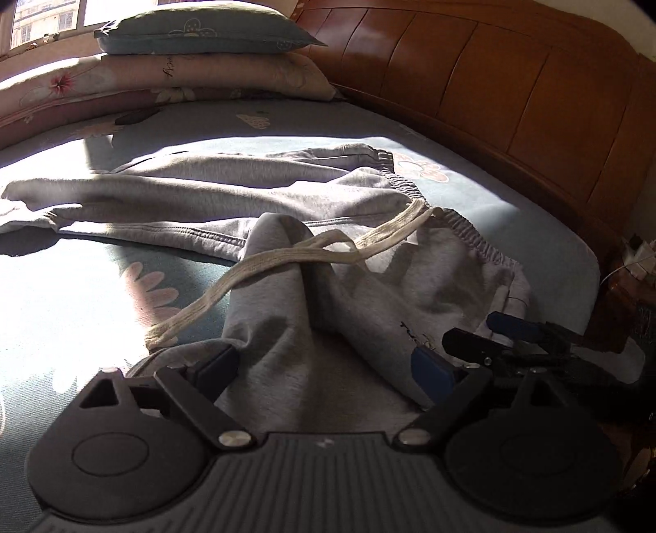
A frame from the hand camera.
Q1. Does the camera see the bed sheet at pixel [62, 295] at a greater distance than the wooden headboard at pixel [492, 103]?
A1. no

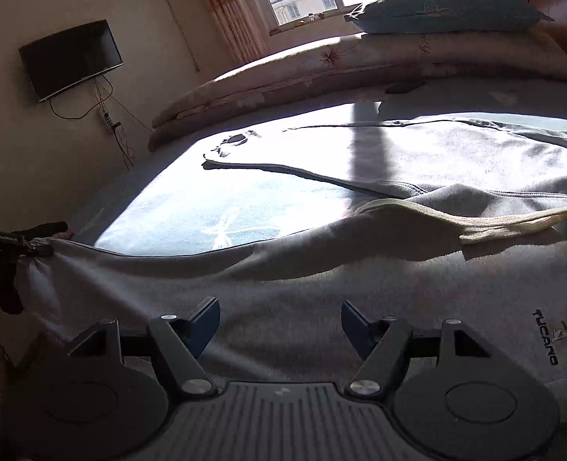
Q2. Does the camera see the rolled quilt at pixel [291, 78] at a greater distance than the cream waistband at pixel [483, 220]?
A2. yes

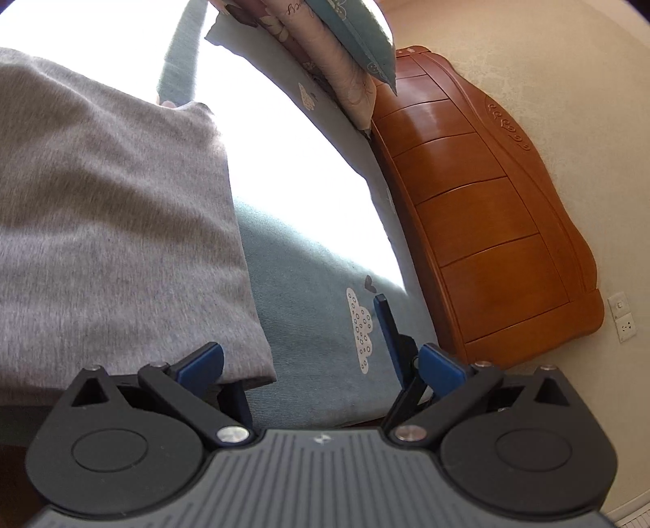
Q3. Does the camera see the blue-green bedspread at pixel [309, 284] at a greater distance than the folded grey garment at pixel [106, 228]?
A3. yes

